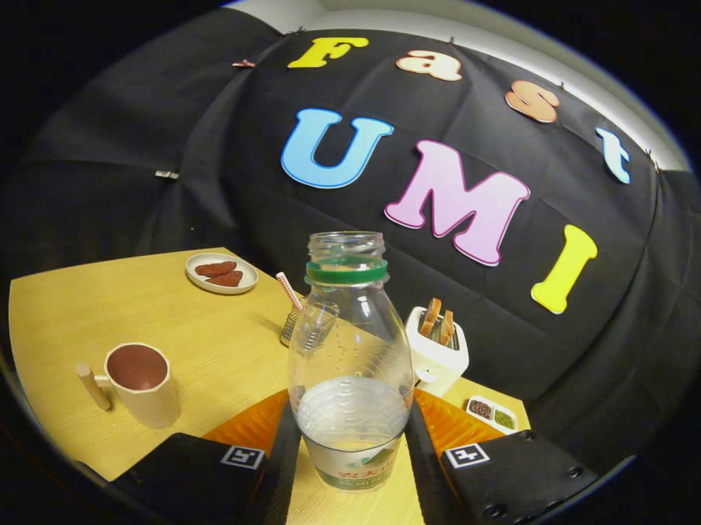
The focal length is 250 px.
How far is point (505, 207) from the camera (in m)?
0.58
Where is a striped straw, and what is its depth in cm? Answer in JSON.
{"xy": [281, 277], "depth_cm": 41.8}
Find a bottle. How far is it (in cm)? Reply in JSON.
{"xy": [352, 377], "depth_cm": 9.4}
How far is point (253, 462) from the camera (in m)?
0.06
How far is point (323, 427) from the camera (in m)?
0.10
